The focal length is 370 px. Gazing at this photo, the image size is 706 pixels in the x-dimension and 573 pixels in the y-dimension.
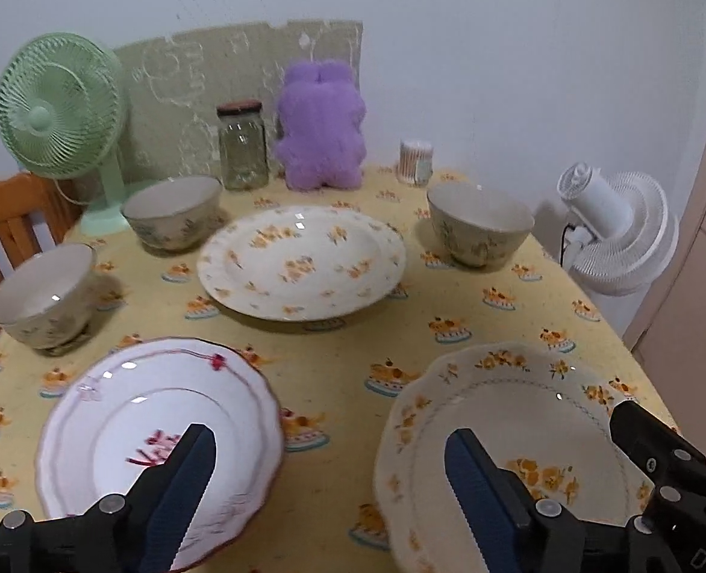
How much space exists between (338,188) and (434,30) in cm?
35.1

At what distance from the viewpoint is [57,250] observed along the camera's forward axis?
11.80 inches

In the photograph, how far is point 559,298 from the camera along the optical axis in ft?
1.255

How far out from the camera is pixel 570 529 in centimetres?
5.8

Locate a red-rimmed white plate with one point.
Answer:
(128, 421)

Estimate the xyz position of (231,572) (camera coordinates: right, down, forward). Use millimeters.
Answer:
(-67, 160, 154)

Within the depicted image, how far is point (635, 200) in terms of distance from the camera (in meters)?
0.588

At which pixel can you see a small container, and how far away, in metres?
(415,161), 0.586 metres

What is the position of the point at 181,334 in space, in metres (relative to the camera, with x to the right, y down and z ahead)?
(-0.154, 0.041, 0.307)

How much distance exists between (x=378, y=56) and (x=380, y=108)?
99 millimetres

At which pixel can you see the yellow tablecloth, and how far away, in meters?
[336, 357], 0.296 meters

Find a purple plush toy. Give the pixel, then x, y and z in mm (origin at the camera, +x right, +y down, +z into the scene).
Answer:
[321,126], at (-44, -242, 520)

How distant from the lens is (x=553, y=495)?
0.638ft

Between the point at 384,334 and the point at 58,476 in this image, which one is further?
the point at 384,334

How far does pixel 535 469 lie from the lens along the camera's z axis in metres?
0.212

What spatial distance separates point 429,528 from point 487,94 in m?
0.713

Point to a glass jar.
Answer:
[241,146]

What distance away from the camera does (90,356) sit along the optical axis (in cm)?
27.7

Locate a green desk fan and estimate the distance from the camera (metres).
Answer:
[62,109], 0.307 metres

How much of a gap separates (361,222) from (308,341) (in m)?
0.169

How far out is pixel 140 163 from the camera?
58.0 centimetres

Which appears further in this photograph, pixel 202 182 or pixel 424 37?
pixel 424 37

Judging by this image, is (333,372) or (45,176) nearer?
(333,372)
